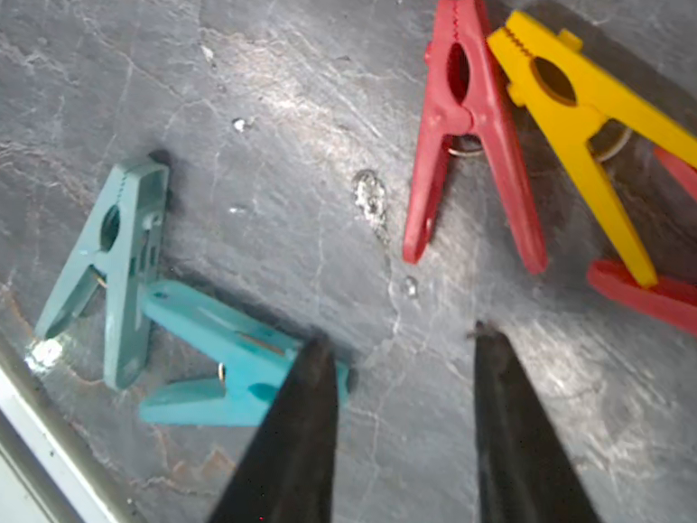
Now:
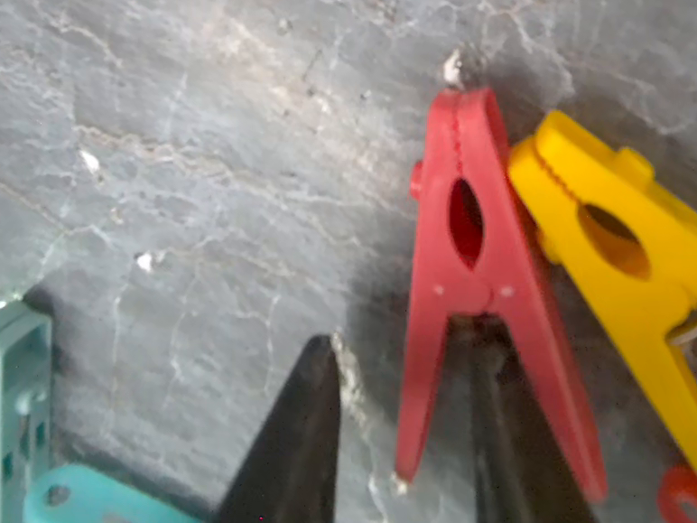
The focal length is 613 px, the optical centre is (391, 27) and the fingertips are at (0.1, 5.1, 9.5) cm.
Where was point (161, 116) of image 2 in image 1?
[259, 20]
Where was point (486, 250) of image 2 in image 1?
[470, 91]
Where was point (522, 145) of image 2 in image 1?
[498, 28]
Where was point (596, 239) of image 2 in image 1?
[542, 81]
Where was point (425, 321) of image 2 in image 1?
[428, 141]
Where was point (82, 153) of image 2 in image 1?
[202, 47]
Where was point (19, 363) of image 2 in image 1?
[147, 193]
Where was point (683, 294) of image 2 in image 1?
[597, 114]
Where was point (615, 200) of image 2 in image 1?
[555, 55]
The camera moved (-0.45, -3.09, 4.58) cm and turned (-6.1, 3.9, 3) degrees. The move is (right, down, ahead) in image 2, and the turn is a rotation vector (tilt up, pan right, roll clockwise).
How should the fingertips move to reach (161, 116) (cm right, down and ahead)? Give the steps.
Match in image 1: (259, 20)
Lens distortion: small
Corrected for the turn = (259, 20) rotated by (6.1, -3.9, -3) degrees = (212, -38)
Disparity in y = -38 - 116 = -154 px
Pixels from centre = -38 - 27 = -65 px
Depth = (focal length * move down - pixels from centre * move ahead) / disparity = (613 * (-3.09) - (-65) * 4.58) / (-154) = (-1894.17 - (-297.7)) / (-154) = -1596.47 / (-154) = 10.4 cm
Right of the camera = (x - centre x) * depth / focal length = (161 - 391) * 10.4 / 613 = -3.9 cm
Down from the camera = (y - centre y) * depth / focal length = (116 - 27) * 10.4 / 613 = 1.5 cm
Offset = (right, down, depth) - fingertips = (-3.9, 1.5, 10.4) - (0.1, 5.1, 9.5) = (-4.0, -3.6, 0.9) cm
Between the fingers? no
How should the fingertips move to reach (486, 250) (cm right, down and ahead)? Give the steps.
Match in image 1: (470, 91)
Lens distortion: small
Corrected for the turn = (470, 91) rotated by (6.1, -3.9, -3) degrees = (429, 22)
Disparity in y = 22 - 250 = -228 px
Pixels from centre = 22 - 27 = -5 px
Depth = (focal length * move down - pixels from centre * move ahead) / disparity = (613 * (-3.09) - (-5) * 4.58) / (-228) = (-1894.17 - (-22.9)) / (-228) = -1871.27 / (-228) = 8.2 cm
Right of the camera ≈ 1.3 cm
Down from the camera ≈ 2.8 cm
Offset = (right, down, depth) - fingertips = (1.3, 2.8, 8.2) - (0.1, 5.1, 9.5) = (1.2, -2.3, -1.3) cm
Between the fingers? no
